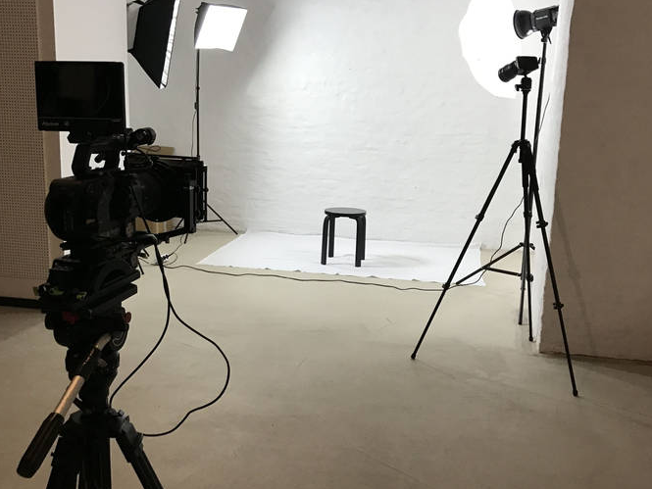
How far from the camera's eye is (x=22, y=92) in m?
3.27

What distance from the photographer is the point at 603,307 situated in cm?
303

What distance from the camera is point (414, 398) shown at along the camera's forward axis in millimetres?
2606

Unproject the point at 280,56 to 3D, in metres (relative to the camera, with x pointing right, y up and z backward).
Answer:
(-0.36, 1.49, -5.46)

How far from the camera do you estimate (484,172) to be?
5.29 meters

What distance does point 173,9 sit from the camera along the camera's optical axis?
4.09m

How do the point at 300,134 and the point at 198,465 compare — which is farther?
the point at 300,134

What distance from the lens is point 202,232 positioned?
564cm

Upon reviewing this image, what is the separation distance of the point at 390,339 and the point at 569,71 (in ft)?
4.64

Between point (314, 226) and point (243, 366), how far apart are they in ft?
9.36

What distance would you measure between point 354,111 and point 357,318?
235 cm

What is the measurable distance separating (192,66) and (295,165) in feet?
3.83

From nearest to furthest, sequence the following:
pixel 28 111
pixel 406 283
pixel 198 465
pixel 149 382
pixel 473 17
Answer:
pixel 198 465 < pixel 149 382 < pixel 28 111 < pixel 406 283 < pixel 473 17

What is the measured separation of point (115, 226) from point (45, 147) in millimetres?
2353

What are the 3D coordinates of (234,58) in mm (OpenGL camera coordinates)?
(-732, 1494, -5538)

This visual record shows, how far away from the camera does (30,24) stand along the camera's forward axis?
3.21m

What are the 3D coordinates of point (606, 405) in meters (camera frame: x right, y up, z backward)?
(1.05, -0.60, -2.59)

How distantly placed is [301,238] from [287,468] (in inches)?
138

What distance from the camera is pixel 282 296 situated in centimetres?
388

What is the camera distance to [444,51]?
17.1ft

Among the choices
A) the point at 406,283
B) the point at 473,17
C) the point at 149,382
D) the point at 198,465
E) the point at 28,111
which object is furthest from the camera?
the point at 473,17

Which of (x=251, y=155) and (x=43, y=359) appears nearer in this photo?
(x=43, y=359)

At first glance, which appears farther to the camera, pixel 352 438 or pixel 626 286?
pixel 626 286
